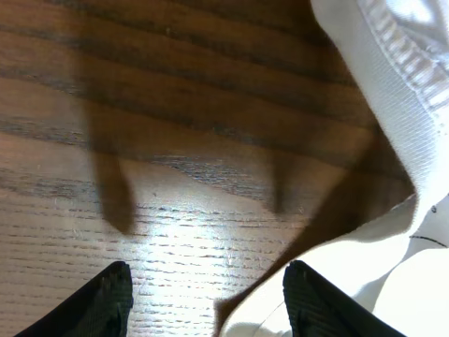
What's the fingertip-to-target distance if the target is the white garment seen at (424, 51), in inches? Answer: 3.5 in.
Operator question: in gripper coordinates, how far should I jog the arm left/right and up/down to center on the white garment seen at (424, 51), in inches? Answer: Right: 2.4 in, up: 2.5 in.
